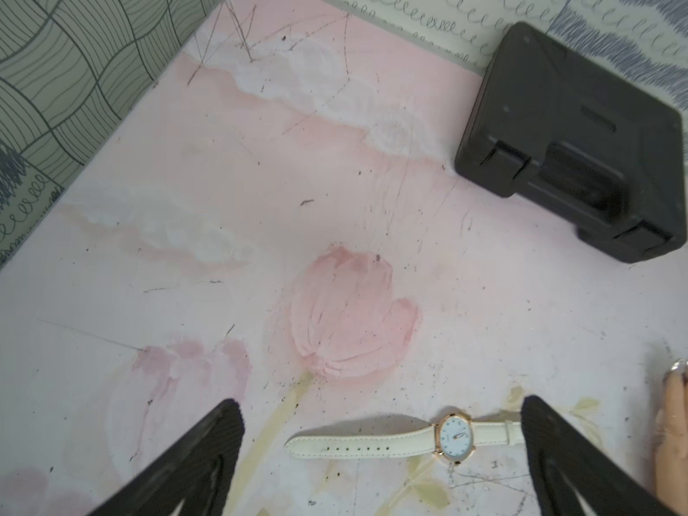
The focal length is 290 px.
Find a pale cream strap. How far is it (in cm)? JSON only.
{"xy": [417, 443], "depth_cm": 22.7}
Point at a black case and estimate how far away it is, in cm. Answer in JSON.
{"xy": [569, 138], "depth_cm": 28.3}
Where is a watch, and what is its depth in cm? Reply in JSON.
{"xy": [451, 437], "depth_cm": 23.4}
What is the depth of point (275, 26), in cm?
33.3
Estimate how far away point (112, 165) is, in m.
0.244
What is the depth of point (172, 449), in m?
0.072
